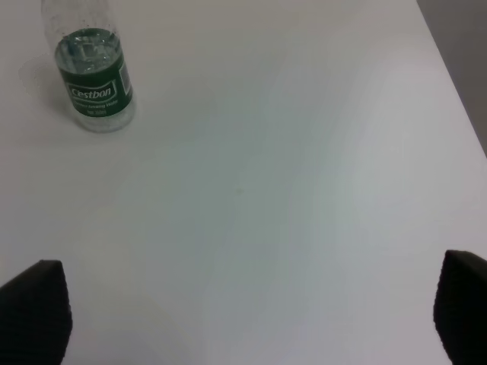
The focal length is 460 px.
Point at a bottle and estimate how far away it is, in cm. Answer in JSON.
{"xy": [81, 34], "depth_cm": 36.2}
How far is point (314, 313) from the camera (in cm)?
35.3
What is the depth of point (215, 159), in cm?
43.4
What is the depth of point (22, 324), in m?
0.096
